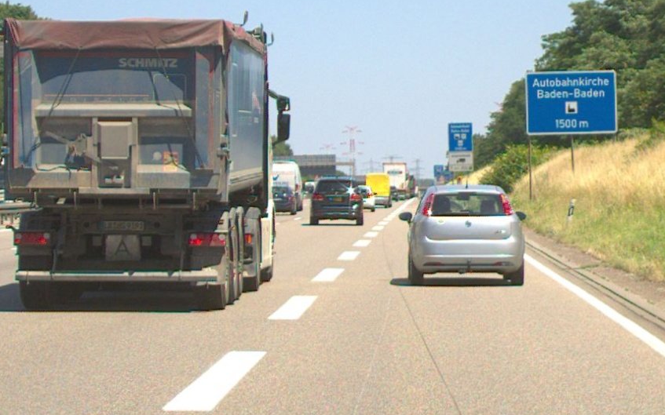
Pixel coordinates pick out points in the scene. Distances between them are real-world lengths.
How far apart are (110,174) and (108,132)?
457 millimetres

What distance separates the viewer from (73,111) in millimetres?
29283

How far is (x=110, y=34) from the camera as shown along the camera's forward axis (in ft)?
96.0

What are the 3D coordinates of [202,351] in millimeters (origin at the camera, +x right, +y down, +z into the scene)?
(-1123, 1246, 23377)

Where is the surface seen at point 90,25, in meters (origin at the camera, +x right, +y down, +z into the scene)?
(-2.63, -1.97, 29.24)

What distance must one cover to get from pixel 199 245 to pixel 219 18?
2.62 metres

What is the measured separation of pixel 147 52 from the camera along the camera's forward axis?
29201 millimetres

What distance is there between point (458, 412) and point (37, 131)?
12548mm

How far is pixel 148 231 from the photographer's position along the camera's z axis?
3002cm

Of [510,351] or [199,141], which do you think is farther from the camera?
[199,141]

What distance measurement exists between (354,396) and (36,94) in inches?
446

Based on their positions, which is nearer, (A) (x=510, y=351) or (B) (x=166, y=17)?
(A) (x=510, y=351)

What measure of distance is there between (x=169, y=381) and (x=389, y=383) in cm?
164

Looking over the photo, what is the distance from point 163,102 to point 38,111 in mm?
1369

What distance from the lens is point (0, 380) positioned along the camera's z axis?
19946 millimetres

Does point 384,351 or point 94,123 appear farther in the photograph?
point 94,123

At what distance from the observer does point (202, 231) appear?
29984 mm

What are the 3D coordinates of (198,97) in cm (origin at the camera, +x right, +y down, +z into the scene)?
(-146, -118, 2929)

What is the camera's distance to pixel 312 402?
1839 centimetres

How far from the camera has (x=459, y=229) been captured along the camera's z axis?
37.7 meters

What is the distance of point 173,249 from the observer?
35892 millimetres
